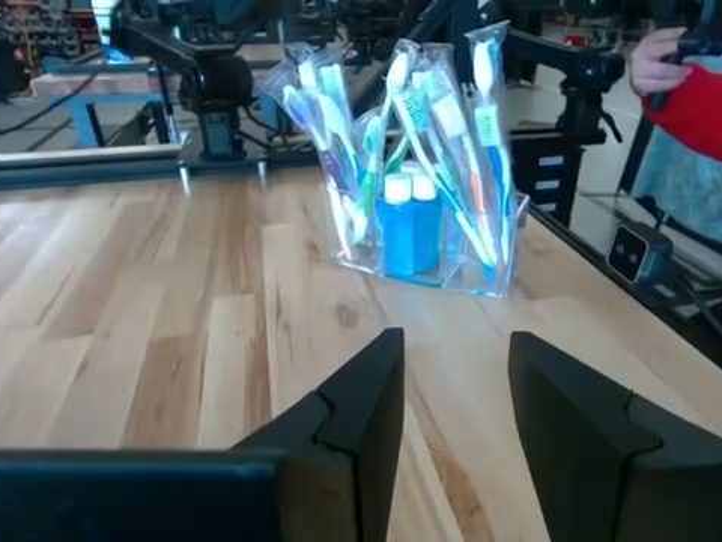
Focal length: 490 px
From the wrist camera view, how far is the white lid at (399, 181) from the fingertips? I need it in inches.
About 12.4 inches
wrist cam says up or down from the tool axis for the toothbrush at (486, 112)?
Up
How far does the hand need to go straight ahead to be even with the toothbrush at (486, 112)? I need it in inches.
About 11.0 inches
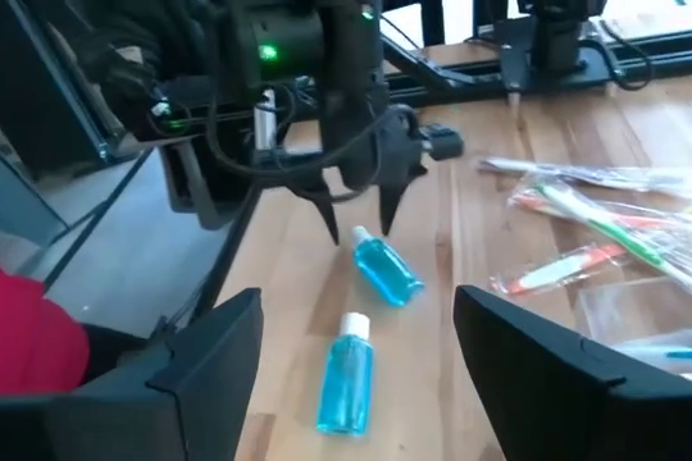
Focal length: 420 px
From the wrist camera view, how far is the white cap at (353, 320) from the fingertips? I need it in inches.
About 9.1 inches
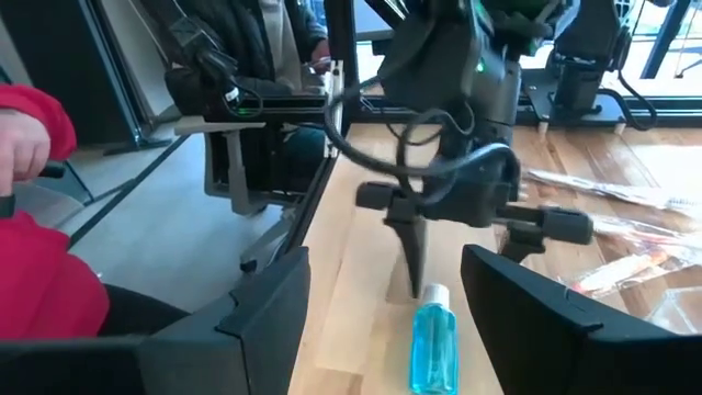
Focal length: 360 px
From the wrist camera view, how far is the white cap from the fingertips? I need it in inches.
About 8.6 inches
